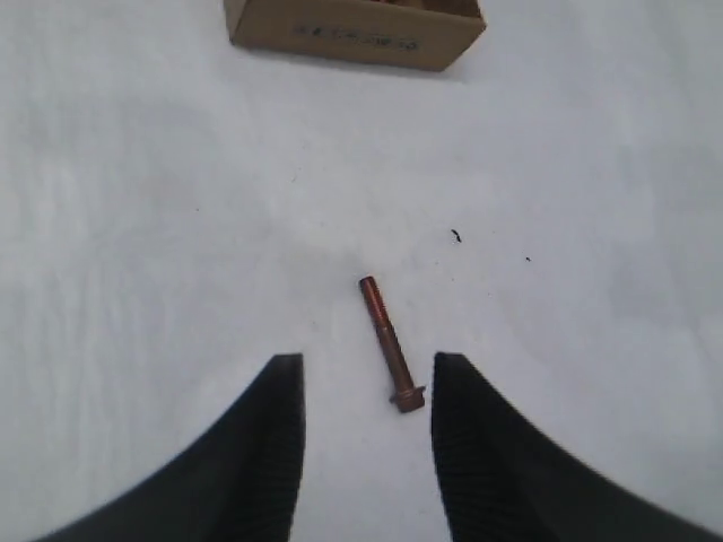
**Question:** Tell me how far into the scene the point at (x=501, y=404) sits, measured from the camera. Measure in cm. Use a full sentence.
**Answer:** The depth at the point at (x=501, y=404) is 9.2 cm.

**Question:** How far do you reckon the bolt at (x=390, y=344) is from the box at (x=351, y=38), in cm? Use a full sentence.
**Answer:** The vector from the bolt at (x=390, y=344) to the box at (x=351, y=38) has a length of 17.5 cm.

**Question:** what is distance of the box at (x=351, y=38) to the camera
Measure in cm. Use a full sentence.
**Answer:** The camera sees the box at (x=351, y=38) at a depth of 32.2 cm.

**Question:** What is the distance between the camera and the bolt at (x=390, y=344), in cm? Use a full sentence.
**Answer:** Relative to the camera, the bolt at (x=390, y=344) sits at a depth of 28.5 cm.

**Question:** please estimate depth for the point at (x=564, y=25)
Measure in cm. Use a full sentence.
**Answer:** From the lens, the point at (x=564, y=25) is about 44.4 cm away.

